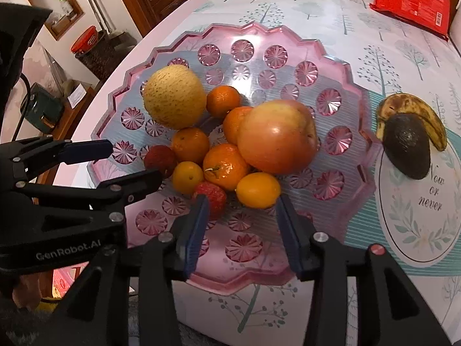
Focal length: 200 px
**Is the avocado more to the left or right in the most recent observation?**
right

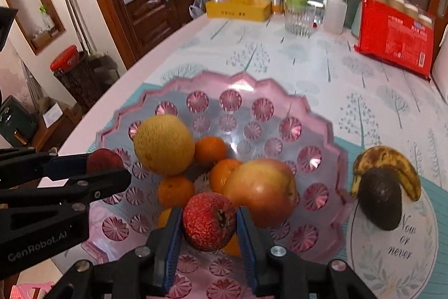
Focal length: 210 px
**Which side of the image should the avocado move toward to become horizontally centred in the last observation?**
left

